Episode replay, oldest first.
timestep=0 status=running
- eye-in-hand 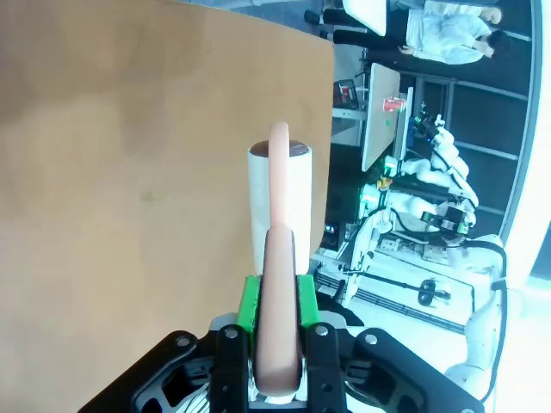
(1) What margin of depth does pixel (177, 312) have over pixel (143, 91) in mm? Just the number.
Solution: 124
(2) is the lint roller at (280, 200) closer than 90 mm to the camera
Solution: No.
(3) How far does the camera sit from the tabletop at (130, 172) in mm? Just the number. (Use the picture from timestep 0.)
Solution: 292
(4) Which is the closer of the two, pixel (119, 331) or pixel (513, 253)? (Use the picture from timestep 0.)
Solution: pixel (119, 331)
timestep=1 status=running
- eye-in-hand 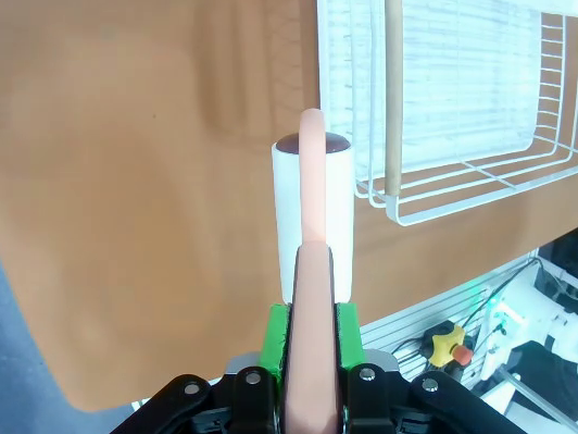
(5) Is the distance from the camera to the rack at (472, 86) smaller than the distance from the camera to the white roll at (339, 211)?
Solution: No.
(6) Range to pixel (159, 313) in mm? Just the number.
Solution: 415
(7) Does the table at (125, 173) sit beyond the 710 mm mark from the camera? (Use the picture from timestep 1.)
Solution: No.
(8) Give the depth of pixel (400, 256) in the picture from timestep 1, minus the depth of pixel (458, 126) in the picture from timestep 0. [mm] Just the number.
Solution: -3070
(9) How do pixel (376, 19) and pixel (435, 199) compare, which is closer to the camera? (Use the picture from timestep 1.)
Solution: pixel (376, 19)
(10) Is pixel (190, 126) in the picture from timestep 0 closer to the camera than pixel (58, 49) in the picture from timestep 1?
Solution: No.
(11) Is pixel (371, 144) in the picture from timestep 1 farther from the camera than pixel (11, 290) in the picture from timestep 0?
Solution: Yes.
